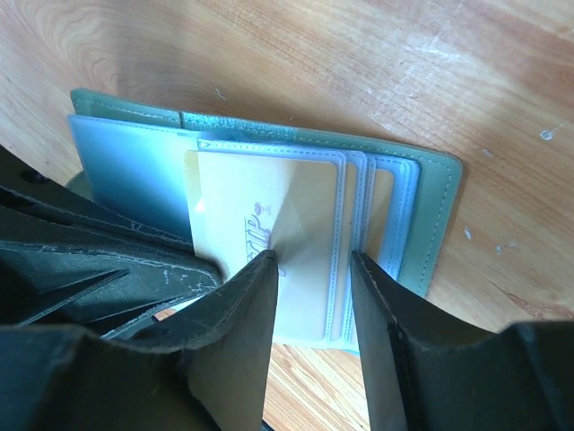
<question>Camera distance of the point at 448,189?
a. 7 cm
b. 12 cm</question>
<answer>b. 12 cm</answer>
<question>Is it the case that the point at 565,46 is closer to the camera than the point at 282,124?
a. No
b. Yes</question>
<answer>b. Yes</answer>
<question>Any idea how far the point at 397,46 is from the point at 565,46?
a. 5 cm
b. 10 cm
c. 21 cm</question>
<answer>a. 5 cm</answer>
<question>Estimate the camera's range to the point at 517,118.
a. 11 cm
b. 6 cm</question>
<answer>a. 11 cm</answer>
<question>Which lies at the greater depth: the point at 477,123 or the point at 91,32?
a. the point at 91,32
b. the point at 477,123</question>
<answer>a. the point at 91,32</answer>
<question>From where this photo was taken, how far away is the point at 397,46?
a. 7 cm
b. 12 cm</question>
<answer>b. 12 cm</answer>
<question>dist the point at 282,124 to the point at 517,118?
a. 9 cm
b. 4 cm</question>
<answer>a. 9 cm</answer>
